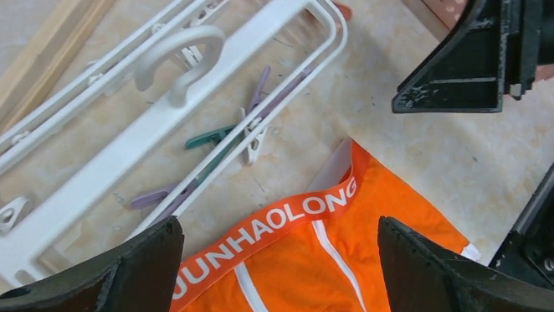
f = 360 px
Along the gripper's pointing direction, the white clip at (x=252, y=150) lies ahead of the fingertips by 0.155 m.
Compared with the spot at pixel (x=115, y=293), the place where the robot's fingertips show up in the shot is higher.
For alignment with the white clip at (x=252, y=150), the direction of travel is left.
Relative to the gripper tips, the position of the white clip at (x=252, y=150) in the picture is higher.
